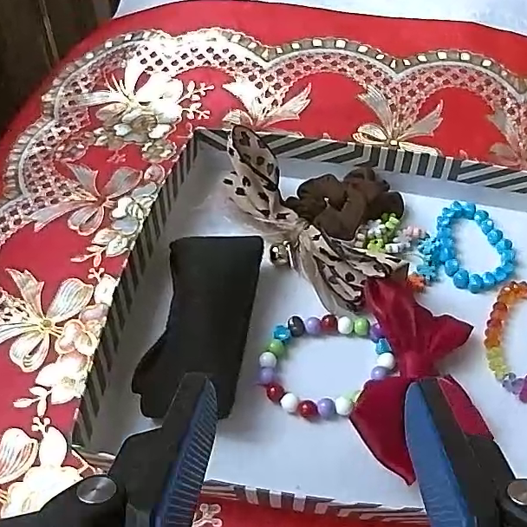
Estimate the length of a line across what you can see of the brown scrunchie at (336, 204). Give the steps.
Physical size ≈ 5.5 cm
Opposite edges: (305, 220), (387, 183)
Size in the image = √((387 − 305)² + (220 − 183)²) = 90 px
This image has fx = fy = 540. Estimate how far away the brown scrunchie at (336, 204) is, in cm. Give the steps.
Distance = focal length × physical size / size in the image = 540 × 5.5 / 90 = 33.0 cm
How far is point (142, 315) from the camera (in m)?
0.29
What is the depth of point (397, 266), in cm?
28.0
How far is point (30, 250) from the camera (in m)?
0.33
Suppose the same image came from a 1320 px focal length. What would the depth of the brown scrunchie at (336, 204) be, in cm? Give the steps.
Distance = focal length × physical size / size in the image = 1320 × 5.5 / 90 = 80.7 cm
